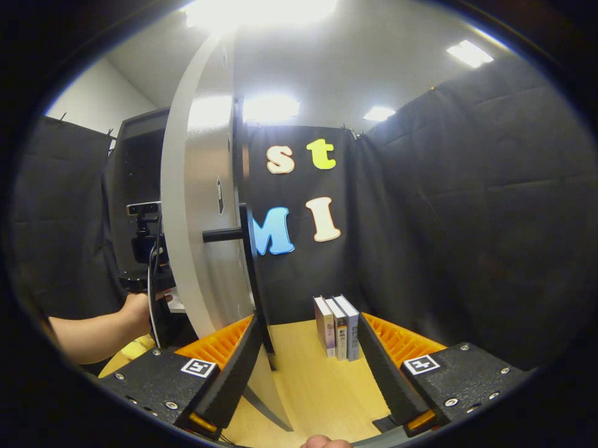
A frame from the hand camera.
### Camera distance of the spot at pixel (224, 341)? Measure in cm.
about 10.0 cm

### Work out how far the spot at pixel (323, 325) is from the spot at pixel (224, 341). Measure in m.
about 0.539 m

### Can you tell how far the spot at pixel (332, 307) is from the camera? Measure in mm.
about 574 mm

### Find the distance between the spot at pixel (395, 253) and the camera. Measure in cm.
about 98.4 cm

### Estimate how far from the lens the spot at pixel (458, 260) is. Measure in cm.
about 61.1 cm

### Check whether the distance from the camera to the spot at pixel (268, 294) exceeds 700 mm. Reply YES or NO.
YES

